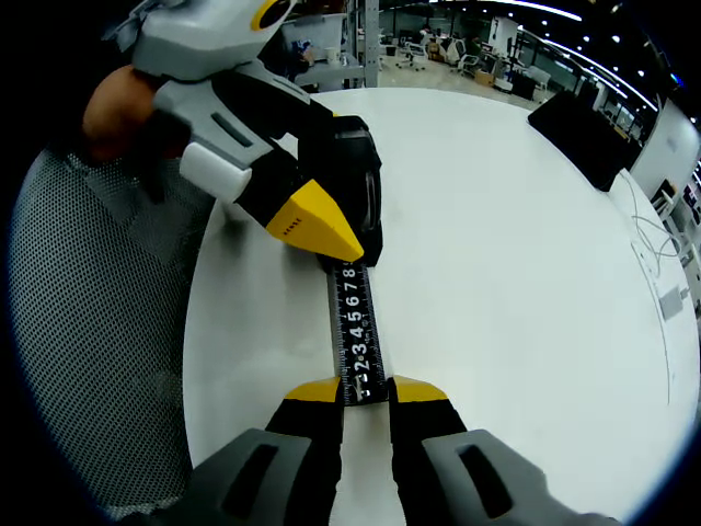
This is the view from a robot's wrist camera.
Query: Point <414, 241> is less than 0.43 meters from camera, true? Write 1 for yes and 0 for no.
Result: 1
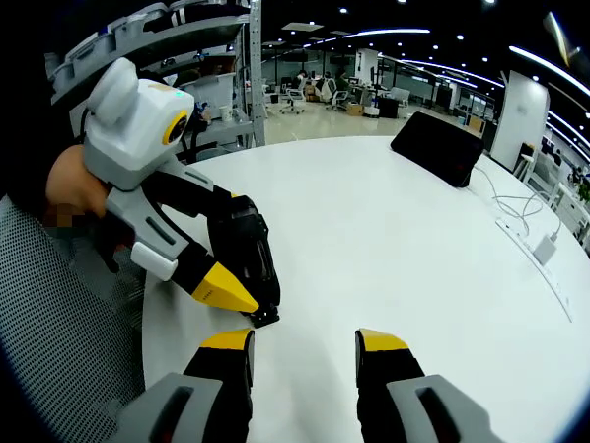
Query: Point <354, 375> is less than 0.054 meters from camera, true? Write 1 for yes and 0 for no.
Result: 0
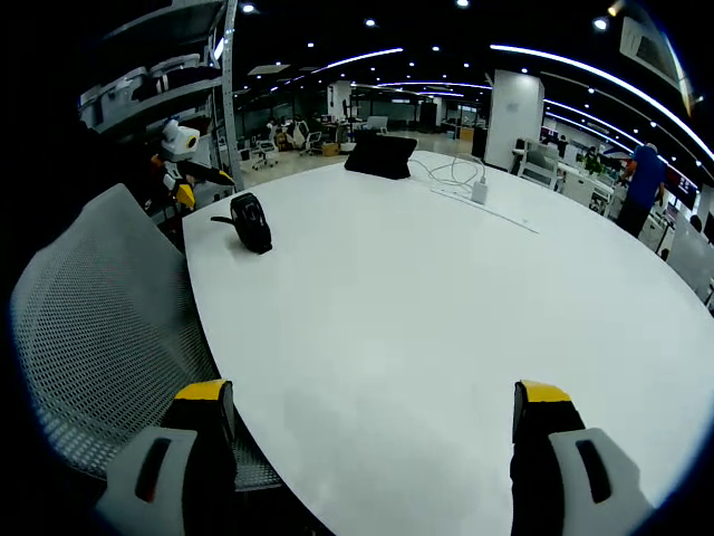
Query: Point <389, 279> is less than 0.6 meters from camera, true? Write 1 for yes and 0 for no.
Result: 1
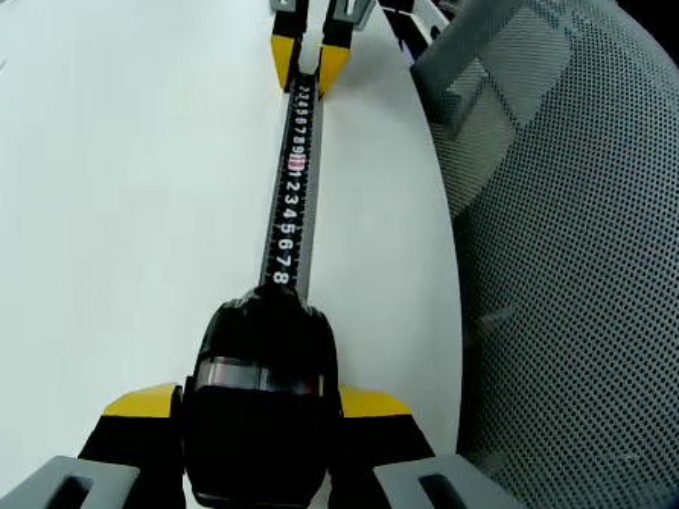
Query: Point <151, 160> is less than 0.4 meters from camera, true? Write 1 for yes and 0 for no.
Result: 1
